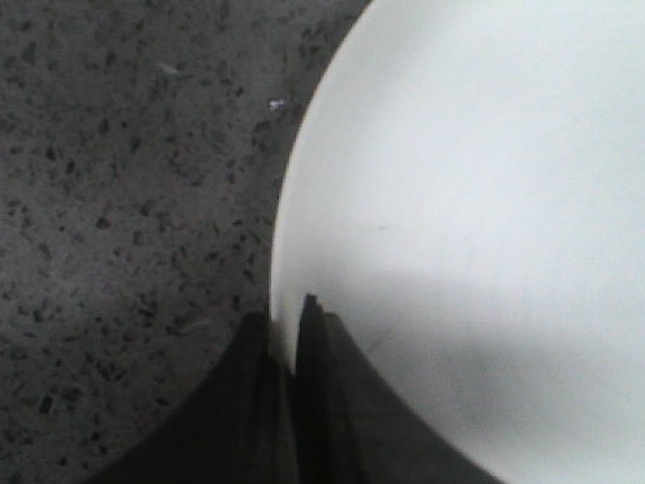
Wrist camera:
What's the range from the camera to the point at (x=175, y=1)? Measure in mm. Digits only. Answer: 139
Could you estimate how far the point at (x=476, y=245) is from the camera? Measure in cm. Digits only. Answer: 15.2
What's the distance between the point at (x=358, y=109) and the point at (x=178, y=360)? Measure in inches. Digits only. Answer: 2.7
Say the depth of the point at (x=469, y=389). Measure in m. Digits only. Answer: 0.150
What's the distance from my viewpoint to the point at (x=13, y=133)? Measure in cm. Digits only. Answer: 13.0
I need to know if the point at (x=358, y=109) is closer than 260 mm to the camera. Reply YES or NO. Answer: YES
